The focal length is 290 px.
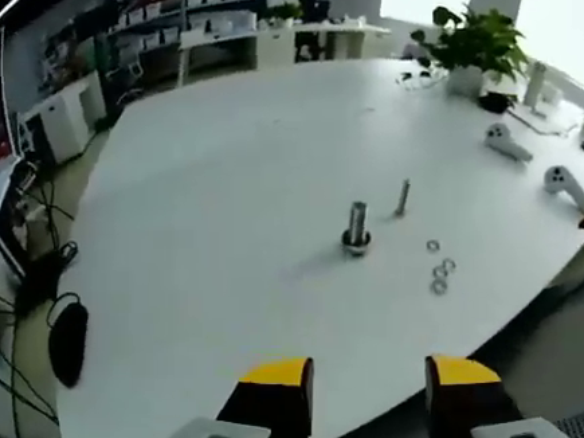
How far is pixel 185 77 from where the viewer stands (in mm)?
4223

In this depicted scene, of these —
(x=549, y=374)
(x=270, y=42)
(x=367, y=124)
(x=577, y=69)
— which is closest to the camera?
(x=549, y=374)

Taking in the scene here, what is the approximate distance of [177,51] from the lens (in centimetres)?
409.3

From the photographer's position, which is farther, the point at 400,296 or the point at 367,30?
the point at 367,30

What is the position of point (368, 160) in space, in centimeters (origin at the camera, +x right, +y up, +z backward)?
(13.5, 10.7, -49.3)

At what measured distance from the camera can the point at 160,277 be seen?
34.2 centimetres

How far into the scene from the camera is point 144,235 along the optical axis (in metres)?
0.401

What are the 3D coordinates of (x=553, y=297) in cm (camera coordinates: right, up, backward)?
(33.3, -10.3, -24.2)

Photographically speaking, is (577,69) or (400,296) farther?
(577,69)

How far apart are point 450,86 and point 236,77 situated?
2.639ft

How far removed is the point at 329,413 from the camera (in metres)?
0.211

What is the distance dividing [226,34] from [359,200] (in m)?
3.036

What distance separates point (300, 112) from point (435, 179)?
1.251 feet

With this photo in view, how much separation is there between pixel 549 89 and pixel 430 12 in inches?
102.51

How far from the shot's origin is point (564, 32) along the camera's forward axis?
46.09 inches

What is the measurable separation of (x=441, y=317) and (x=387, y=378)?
0.305ft

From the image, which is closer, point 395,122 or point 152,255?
point 152,255

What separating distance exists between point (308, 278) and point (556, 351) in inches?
12.26

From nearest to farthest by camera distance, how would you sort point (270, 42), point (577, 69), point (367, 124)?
point (367, 124) → point (577, 69) → point (270, 42)

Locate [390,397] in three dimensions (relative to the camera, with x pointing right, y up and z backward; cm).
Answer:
(8.1, -16.4, -21.2)

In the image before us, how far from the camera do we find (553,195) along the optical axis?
0.397 metres

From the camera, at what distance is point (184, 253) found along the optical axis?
1.206 feet

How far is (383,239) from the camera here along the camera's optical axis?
0.353 m
